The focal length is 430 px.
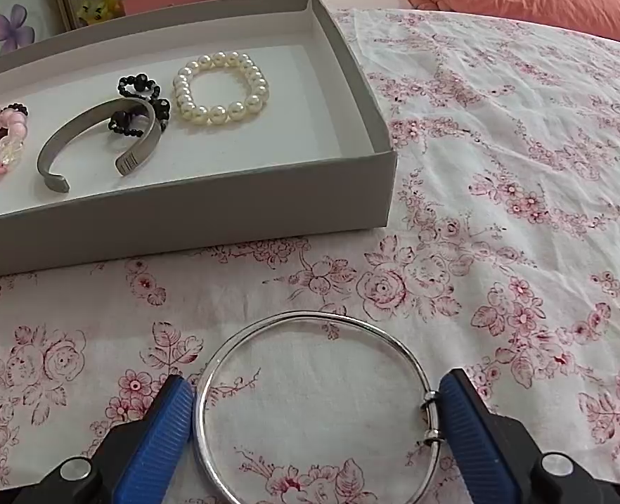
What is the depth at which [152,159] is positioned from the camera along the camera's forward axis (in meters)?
0.195

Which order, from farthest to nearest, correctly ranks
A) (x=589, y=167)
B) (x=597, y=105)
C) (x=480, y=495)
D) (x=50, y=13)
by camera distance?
(x=50, y=13), (x=597, y=105), (x=589, y=167), (x=480, y=495)

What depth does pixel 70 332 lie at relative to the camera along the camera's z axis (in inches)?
5.37

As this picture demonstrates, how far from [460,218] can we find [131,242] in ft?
0.414

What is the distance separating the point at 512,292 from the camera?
14.2cm

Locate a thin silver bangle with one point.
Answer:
(319, 420)

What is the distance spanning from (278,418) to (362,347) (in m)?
0.034

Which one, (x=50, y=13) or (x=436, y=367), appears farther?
(x=50, y=13)

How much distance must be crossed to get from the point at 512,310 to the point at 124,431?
0.125m

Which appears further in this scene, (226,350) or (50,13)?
(50,13)

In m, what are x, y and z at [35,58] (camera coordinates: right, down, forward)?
(-0.213, -0.153, 0.264)

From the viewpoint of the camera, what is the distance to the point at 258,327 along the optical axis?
137mm

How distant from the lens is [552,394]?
11.6 cm

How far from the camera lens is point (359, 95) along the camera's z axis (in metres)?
0.179

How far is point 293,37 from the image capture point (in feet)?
0.908

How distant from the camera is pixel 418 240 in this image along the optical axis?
0.159m

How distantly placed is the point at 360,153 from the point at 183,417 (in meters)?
0.123

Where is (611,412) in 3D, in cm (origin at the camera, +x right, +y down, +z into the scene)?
(9.9, 5.2, 10.9)
